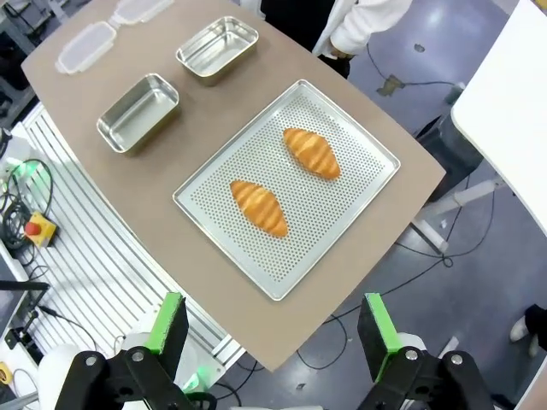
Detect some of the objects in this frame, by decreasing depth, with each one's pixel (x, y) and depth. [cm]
clear plastic lid: [97, 38], 71.9 cm
rectangular metal container: [223, 44], 71.0 cm
rectangular metal container: [144, 109], 66.6 cm
perforated metal tray: [318, 211], 63.5 cm
croissant bread: [313, 151], 61.3 cm
croissant bread: [257, 203], 58.6 cm

